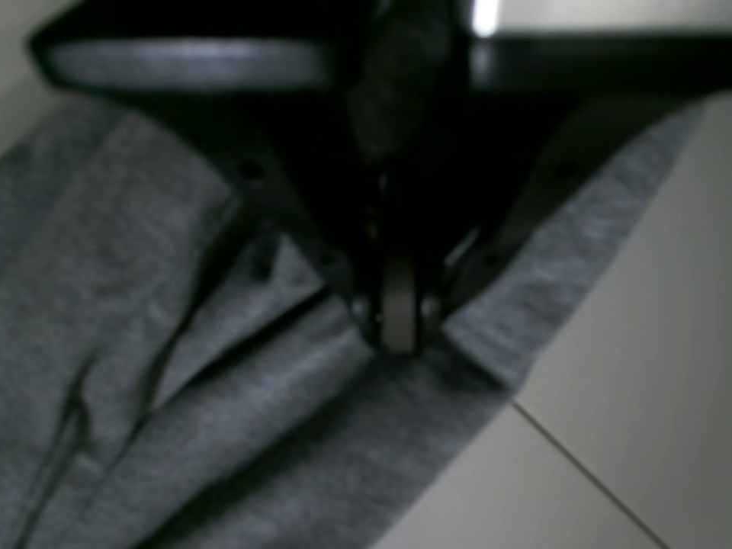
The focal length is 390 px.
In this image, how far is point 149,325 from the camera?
11.5 centimetres

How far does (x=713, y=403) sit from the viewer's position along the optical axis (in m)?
0.100

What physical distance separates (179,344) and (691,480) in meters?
0.140

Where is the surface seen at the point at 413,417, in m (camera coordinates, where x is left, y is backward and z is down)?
(-0.013, -0.106, 0.039)

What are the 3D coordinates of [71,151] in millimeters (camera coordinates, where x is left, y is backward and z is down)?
(81, -122, -34)

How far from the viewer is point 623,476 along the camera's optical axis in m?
0.101

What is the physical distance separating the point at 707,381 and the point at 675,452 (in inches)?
0.81

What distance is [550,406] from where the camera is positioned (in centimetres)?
10.4

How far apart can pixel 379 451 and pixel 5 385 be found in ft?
0.336

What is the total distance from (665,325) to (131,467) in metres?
0.147

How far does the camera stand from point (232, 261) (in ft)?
0.382

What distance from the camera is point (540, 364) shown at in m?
0.105

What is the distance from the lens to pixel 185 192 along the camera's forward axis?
112 millimetres

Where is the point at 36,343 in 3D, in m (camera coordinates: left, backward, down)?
(0.087, -0.119, 0.018)

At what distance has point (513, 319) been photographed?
0.104 metres

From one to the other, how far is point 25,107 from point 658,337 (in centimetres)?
18.8

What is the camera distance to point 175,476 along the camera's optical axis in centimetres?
11.4

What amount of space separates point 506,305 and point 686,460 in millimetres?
61
